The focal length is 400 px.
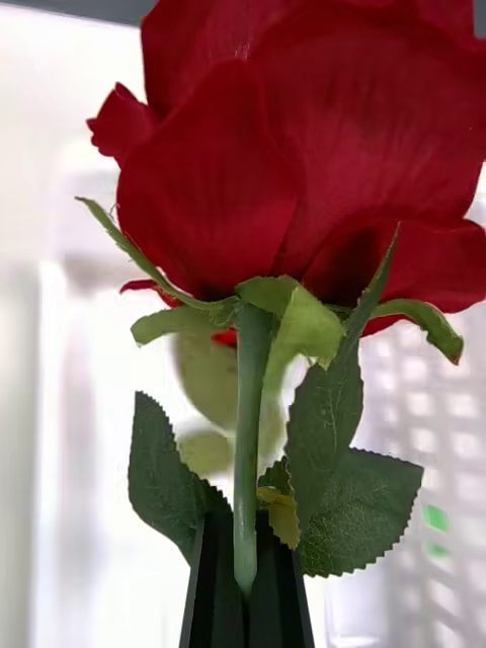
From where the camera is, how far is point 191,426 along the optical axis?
0.27 metres

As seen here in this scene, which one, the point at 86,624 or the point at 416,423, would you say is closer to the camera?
the point at 86,624

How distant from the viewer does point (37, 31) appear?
32.2 centimetres

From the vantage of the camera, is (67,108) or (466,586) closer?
(466,586)

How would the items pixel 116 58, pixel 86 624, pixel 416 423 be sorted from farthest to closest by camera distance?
pixel 116 58 → pixel 416 423 → pixel 86 624

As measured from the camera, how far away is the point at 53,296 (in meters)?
0.25

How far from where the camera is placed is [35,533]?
0.837ft

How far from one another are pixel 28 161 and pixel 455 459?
372mm

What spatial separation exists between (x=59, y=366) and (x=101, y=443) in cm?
6.1

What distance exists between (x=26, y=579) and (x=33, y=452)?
78 millimetres

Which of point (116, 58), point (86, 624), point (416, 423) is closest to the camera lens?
point (86, 624)

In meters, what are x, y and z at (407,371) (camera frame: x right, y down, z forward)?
(0.127, 0.034, 0.296)

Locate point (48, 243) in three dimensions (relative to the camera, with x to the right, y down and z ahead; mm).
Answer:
(-140, -60, 292)

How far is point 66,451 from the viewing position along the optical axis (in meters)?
0.24

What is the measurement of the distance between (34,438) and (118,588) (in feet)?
0.36

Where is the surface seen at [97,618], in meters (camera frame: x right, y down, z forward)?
(-0.087, 0.181, 0.243)

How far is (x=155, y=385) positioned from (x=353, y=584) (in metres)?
0.19

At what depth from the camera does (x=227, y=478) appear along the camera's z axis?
0.849 ft

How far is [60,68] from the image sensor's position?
0.32 meters

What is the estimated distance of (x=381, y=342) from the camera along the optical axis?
0.31 metres

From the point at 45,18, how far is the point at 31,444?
1.115 ft

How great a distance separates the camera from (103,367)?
271 millimetres
